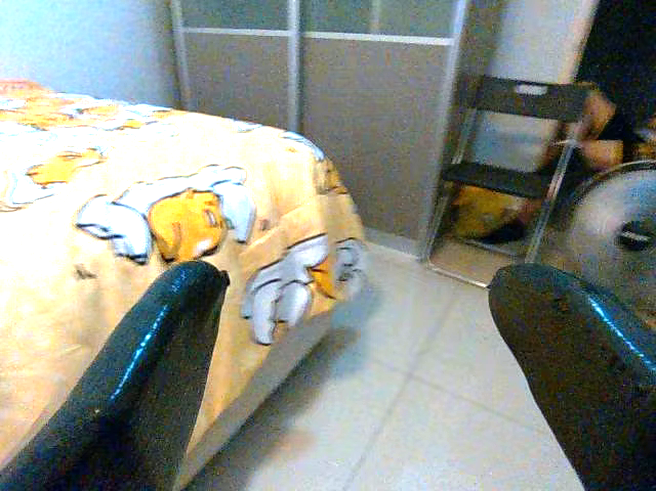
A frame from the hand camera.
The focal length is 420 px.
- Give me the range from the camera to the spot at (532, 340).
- 3.5 inches
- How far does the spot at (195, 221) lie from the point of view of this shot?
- 25.6 inches
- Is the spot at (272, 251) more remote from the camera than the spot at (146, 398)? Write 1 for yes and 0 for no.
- 1
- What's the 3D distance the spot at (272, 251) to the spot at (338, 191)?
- 11.7 inches
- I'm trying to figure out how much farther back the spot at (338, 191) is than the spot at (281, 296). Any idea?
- 7.6 inches
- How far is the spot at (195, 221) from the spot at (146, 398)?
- 24.3 inches
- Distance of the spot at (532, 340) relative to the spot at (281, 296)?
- 28.9 inches
